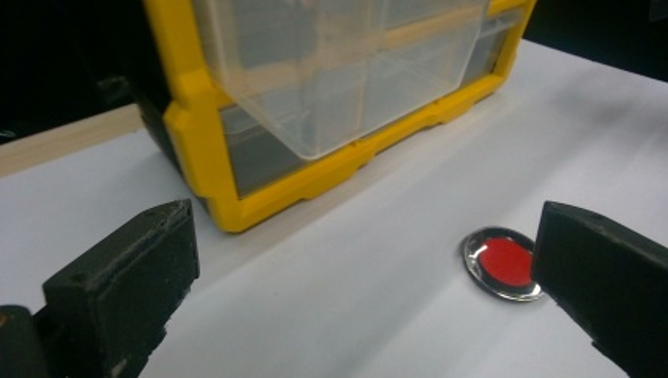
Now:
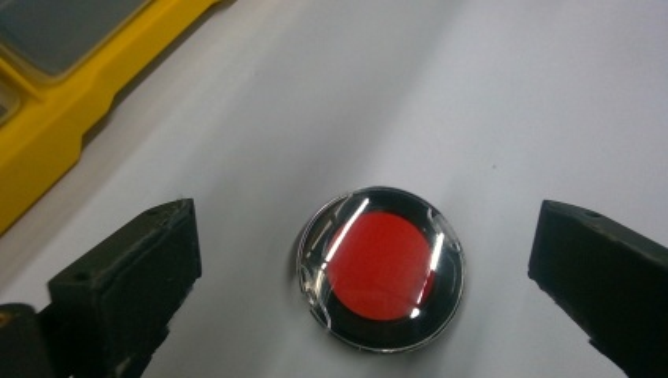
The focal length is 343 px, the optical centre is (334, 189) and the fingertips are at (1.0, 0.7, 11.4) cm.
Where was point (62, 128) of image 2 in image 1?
[354, 161]
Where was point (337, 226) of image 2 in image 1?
[486, 238]
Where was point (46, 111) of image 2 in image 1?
[354, 151]
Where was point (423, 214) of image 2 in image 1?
[530, 246]
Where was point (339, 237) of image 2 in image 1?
[487, 243]
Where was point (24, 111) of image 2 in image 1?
[346, 148]
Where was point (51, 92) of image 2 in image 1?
[358, 144]
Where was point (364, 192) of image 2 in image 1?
[500, 229]
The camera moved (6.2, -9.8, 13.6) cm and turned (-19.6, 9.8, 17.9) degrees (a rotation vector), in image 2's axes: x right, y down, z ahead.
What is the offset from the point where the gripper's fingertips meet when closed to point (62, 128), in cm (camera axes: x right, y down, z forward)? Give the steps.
In image 1: (354, 161)
Lens distortion: small
Corrected for the turn = (354, 161) rotated by (19.6, -9.8, -17.9) degrees = (264, 40)
Disparity in x = 264 - 62 = 202 px
Pixels from centre = 264 - 334 = -70 px
Depth = (focal length × move right - pixels from centre × move ahead) / disparity = (343 × 6.2 - (-70) × 13.6) / 202 = (2126.6 - (-952)) / 202 = 3078.6 / 202 = 15.2 cm
Right of the camera = (x - centre x) × depth / focal length = (62 - 334) × 15.2 / 343 = -12.1 cm
Down from the camera = (y - centre y) × depth / focal length = (128 - 189) × 15.2 / 343 = -2.7 cm
From the fingertips = (right, down, depth) - fingertips = (-12.1, -2.7, 15.2) - (1.0, 0.7, 11.4) = (-13.1, -3.4, 3.8) cm
If I closed now, would that point be between the fingertips? no
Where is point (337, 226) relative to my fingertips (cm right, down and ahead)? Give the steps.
In image 1: (486, 238)
Lens distortion: small
Corrected for the turn = (486, 238) rotated by (19.6, -9.8, -17.9) degrees = (413, 82)
Disparity in y = 82 - 226 = -144 px
Pixels from centre = 82 - 189 = -107 px
Depth = (focal length × move down - pixels from centre × move ahead) / disparity = (343 × (-9.8) - (-107) × 13.6) / (-144) = (-3361.4 - (-1455.2)) / (-144) = -1906.2 / (-144) = 13.2 cm
Right of the camera = (x - centre x) × depth / focal length = (337 - 334) × 13.2 / 343 = 0.1 cm
Down from the camera = (y - centre y) × depth / focal length = (226 - 189) × 13.2 / 343 = 1.4 cm
From the fingertips = (right, down, depth) - fingertips = (0.1, 1.4, 13.2) - (1.0, 0.7, 11.4) = (-0.9, 0.7, 1.8) cm
If I closed now, would that point be between the fingertips? no
